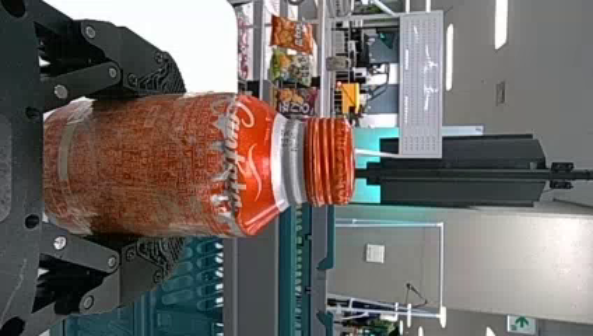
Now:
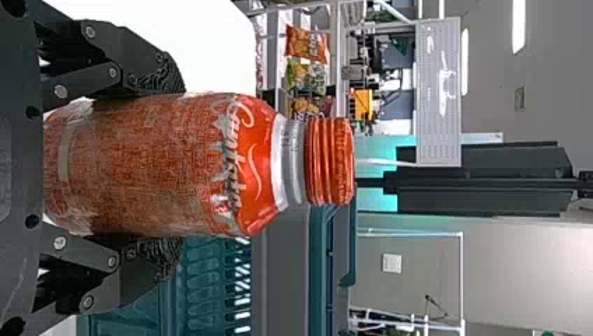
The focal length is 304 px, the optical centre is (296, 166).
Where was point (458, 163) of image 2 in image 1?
[438, 154]
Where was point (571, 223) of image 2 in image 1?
[543, 212]
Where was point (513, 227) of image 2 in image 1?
[491, 217]
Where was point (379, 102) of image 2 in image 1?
[366, 96]
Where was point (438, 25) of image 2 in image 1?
[421, 19]
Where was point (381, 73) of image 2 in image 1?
[368, 67]
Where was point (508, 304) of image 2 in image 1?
[484, 291]
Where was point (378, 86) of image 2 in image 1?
[365, 80]
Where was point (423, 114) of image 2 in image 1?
[406, 107]
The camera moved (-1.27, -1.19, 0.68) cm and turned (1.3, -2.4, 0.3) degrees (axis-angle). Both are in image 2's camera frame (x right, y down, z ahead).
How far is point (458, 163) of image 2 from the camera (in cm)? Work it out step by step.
In image 1: (438, 154)
Lens distortion: small
With the camera's turn undone = (438, 154) rotated by (-1.3, 2.4, -0.3) degrees = (454, 160)
Parallax in x = 454 − 458 = -4 px, too small to triangulate
Estimated depth ≈ 138.9 cm
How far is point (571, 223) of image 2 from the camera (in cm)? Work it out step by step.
In image 1: (543, 212)
Lens distortion: small
With the camera's turn undone = (543, 212) rotated by (-1.3, 2.4, -0.3) degrees = (566, 220)
Parallax in x = 566 − 571 = -5 px, too small to triangulate
Estimated depth ≈ 188.1 cm
